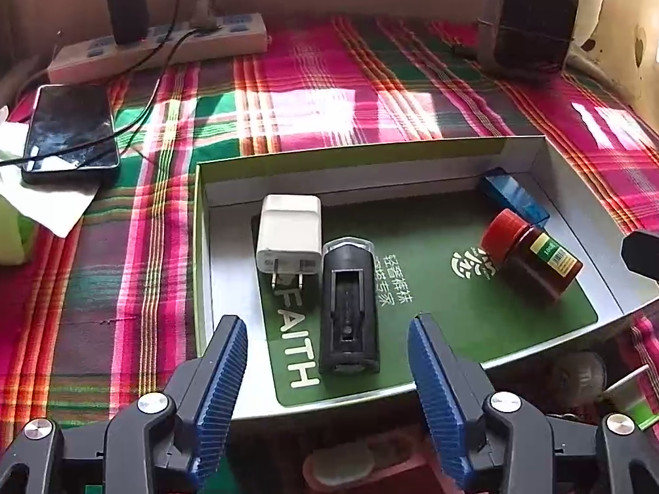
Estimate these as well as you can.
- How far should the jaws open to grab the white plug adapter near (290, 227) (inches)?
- 1.3 in
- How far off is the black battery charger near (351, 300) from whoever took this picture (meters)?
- 0.179 m
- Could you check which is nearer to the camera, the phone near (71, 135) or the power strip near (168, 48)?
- the phone
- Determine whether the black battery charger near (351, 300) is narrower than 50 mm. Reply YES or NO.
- YES
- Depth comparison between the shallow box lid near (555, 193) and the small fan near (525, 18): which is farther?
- the small fan
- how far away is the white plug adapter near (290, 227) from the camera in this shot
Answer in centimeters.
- 20.9 cm
